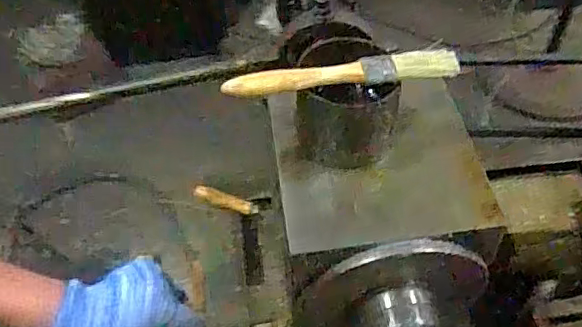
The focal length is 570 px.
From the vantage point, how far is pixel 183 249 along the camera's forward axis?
78.8 cm

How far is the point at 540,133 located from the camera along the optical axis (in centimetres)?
70.1

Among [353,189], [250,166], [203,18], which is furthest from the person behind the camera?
[250,166]

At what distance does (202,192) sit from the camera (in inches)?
30.64

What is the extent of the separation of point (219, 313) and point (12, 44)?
37.3cm

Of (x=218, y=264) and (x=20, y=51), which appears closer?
(x=20, y=51)

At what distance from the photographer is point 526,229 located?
1.982 feet

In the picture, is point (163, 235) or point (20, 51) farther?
point (163, 235)

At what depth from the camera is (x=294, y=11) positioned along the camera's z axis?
1.889ft

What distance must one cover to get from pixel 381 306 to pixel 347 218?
0.07 meters

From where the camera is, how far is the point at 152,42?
593 millimetres

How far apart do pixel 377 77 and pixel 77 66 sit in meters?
0.37

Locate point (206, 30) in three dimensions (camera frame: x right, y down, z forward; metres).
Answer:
(-0.086, -0.136, 0.582)

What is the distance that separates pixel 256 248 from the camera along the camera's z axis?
31.23 inches

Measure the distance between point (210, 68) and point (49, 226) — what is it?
0.32 meters

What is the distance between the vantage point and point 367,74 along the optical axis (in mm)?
391

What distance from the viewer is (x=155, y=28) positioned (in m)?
0.57

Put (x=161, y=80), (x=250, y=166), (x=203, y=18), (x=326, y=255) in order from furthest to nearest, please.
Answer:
(x=250, y=166) → (x=161, y=80) → (x=203, y=18) → (x=326, y=255)

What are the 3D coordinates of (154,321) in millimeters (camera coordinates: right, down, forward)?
(-110, 127, 479)

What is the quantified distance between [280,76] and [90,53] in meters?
0.30

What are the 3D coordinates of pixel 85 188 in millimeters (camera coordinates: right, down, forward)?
(-265, 31, 762)

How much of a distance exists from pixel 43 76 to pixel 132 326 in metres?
0.30

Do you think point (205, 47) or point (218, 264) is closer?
point (205, 47)
